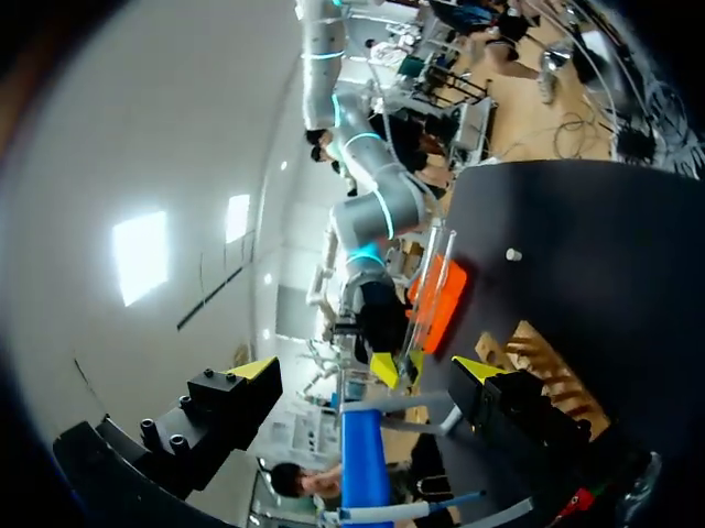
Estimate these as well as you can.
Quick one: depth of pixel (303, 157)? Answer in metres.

Approx. 4.728 m.

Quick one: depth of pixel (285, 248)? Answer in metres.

Approx. 5.456 m.

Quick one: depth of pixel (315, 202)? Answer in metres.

Approx. 5.097 m.

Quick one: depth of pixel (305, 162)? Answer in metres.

Approx. 4.765 m.

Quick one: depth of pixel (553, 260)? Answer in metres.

Approx. 0.287 m.

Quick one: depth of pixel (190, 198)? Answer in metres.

Approx. 1.718 m.

